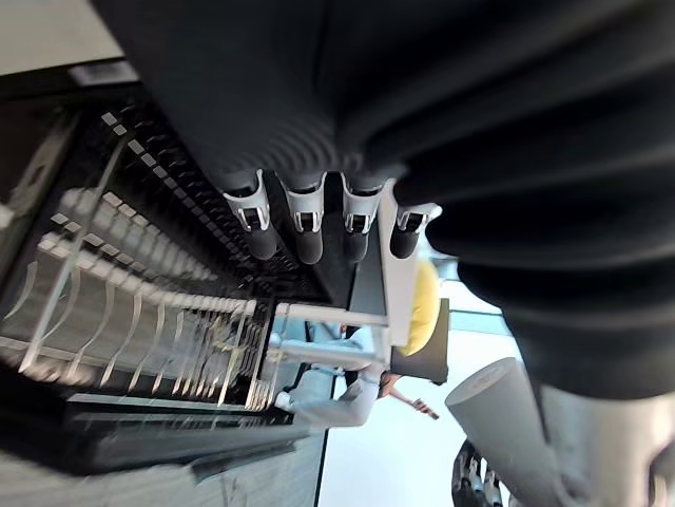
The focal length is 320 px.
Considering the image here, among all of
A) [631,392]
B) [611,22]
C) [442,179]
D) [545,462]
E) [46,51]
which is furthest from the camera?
[545,462]

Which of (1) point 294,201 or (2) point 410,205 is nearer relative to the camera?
(2) point 410,205

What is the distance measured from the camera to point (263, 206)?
4.86 inches

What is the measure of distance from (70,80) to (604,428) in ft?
1.159

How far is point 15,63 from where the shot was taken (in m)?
0.207

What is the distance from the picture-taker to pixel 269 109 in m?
0.068

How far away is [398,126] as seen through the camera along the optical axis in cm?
6.3

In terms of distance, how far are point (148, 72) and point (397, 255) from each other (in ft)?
0.401

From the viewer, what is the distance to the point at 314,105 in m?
0.065

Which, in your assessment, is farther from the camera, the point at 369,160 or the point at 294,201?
the point at 294,201

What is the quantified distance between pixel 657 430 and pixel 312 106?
14.2cm

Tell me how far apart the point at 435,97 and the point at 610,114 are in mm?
28

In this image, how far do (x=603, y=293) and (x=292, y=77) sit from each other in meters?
0.077

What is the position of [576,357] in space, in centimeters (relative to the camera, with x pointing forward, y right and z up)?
(8.5, 6.2, -2.5)

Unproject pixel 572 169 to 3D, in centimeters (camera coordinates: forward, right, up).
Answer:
(5.6, 4.0, 1.6)

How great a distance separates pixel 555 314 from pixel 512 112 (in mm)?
45

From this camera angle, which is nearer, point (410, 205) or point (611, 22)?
point (611, 22)

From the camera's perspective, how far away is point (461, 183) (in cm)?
6.4

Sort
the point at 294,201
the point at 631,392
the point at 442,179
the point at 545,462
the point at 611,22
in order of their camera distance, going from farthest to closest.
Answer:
the point at 545,462, the point at 294,201, the point at 631,392, the point at 442,179, the point at 611,22

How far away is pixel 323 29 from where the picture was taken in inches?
2.09

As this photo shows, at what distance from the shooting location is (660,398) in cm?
9.0

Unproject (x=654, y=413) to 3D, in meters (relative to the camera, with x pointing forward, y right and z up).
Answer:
(0.093, 0.092, -0.045)

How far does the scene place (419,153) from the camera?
6.7 cm
